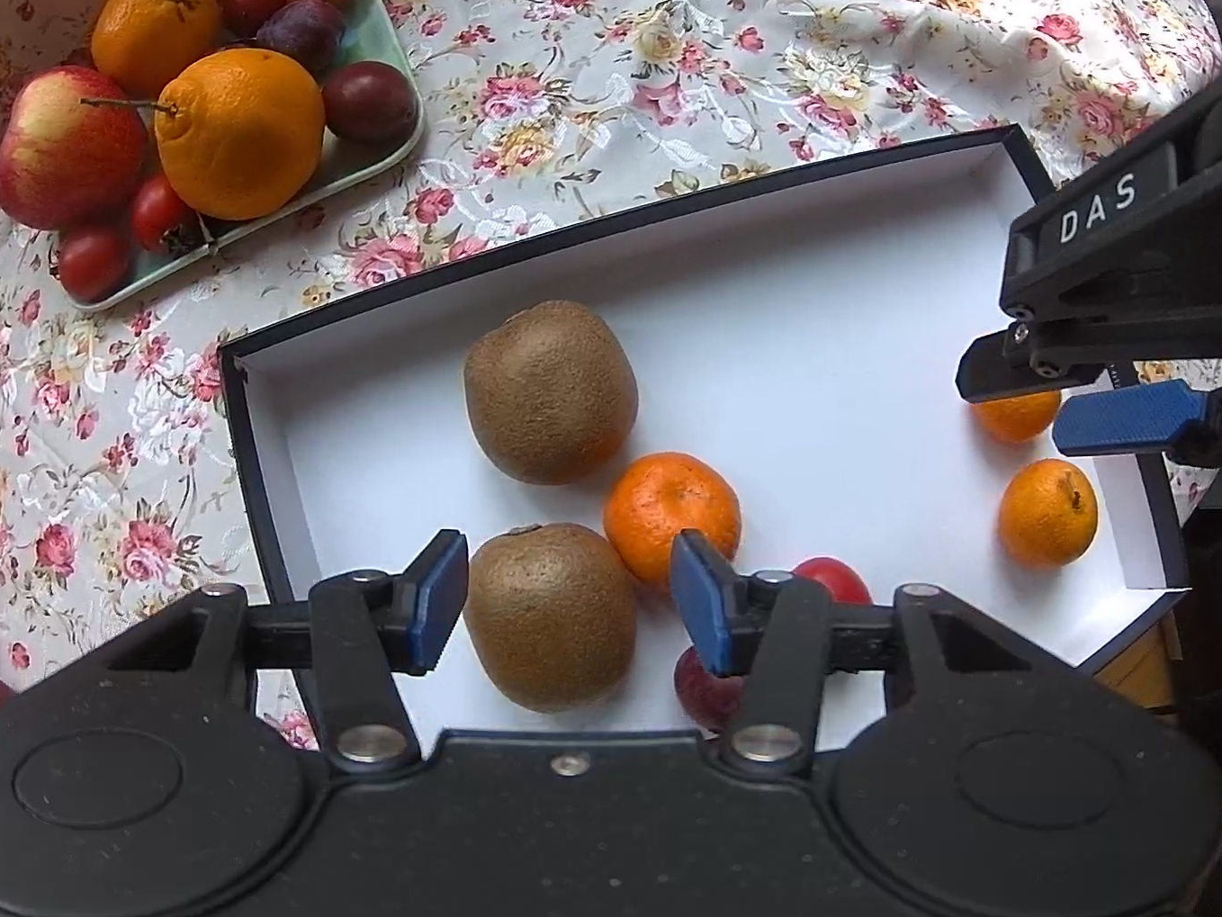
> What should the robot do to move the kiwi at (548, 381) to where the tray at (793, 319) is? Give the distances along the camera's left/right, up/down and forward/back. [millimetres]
Right 89 millimetres / up 24 millimetres / forward 50 millimetres
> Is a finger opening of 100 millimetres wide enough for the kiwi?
Yes
